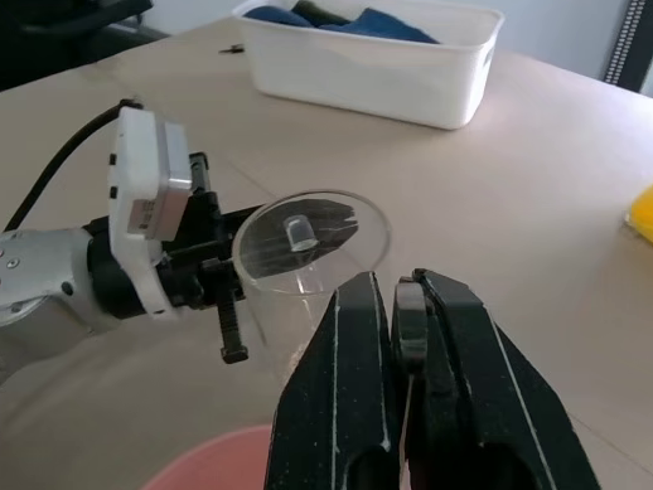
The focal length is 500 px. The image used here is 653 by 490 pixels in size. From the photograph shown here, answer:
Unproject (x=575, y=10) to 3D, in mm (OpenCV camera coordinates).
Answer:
(401, -379, 787)

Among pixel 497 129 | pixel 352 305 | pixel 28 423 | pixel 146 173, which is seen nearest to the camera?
pixel 352 305

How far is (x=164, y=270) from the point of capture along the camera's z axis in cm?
23.3

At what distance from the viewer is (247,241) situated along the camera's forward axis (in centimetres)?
19.6

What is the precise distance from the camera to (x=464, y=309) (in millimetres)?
75

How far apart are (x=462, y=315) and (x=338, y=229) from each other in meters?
0.132

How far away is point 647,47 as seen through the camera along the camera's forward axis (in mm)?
777

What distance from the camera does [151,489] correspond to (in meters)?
0.201

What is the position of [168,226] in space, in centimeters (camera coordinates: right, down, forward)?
(-6.8, -0.8, 21.6)

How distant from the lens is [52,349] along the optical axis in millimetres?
245

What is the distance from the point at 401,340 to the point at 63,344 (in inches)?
9.05

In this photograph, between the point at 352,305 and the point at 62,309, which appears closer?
the point at 352,305

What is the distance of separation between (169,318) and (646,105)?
532 millimetres

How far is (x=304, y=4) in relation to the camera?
55.8 cm

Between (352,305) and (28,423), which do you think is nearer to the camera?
(352,305)

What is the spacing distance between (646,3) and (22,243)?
900mm

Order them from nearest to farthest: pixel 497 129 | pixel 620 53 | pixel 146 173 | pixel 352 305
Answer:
pixel 352 305 → pixel 146 173 → pixel 497 129 → pixel 620 53

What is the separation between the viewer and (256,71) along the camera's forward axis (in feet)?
1.803

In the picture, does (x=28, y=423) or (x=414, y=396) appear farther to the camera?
(x=28, y=423)

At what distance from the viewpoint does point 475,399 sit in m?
0.060

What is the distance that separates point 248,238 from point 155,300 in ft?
0.223

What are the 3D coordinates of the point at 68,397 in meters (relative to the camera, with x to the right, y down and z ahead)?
(-0.150, 0.089, 0.292)

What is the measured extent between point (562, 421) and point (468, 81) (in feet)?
1.449
